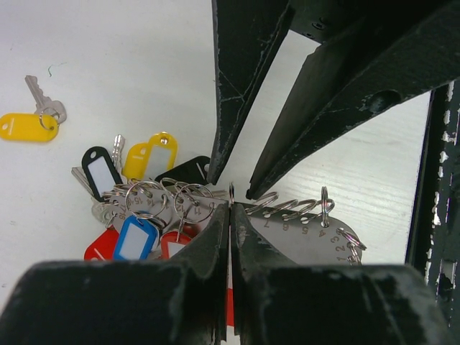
- If the robot kept only the right half of the image, would the black tag seen at (103, 176) still be visible? Format: JSON
- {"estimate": "no"}
- With scissors working up from the picture's bottom, which of the stamped key seen at (50, 107) or the red tag seen at (99, 251) do they reach first? Format: JSON
- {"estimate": "the red tag"}
- Does the black tag seen at (103, 176) come before or after the image centre in a left-to-right scan? Format: JSON
- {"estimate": "before"}
- If the picture loses rows of pixels from its top, does the red tag seen at (99, 251) outlast the stamped key seen at (50, 107)? Format: JSON
- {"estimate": "yes"}
- Which vertical edge of the picture, left or right, is nearest to the red tag seen at (99, 251)? Format: JSON
- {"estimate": "left"}
- Measured horizontally, which side edge of the photo is a longer distance from the red tag seen at (99, 251): left or right? Format: JSON
- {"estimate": "right"}
